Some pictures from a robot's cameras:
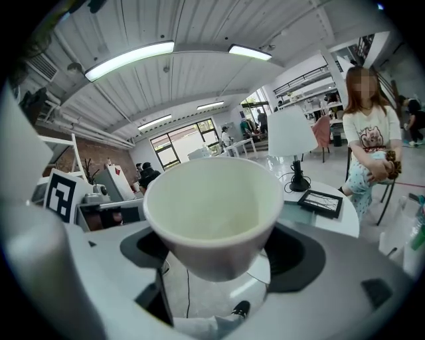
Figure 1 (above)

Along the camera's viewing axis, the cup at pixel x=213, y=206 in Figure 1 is 0.1m out.
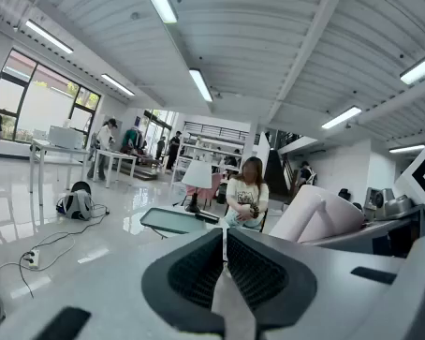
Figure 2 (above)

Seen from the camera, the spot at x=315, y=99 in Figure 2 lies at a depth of 2.4m.
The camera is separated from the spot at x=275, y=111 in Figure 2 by 3.3m.
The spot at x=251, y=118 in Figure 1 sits 4.9m from the camera.
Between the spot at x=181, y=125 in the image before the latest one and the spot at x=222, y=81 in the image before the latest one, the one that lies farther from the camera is the spot at x=181, y=125 in the image before the latest one.
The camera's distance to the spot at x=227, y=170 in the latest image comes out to 4.4m.
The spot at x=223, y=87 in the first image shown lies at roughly 3.0m from the camera.
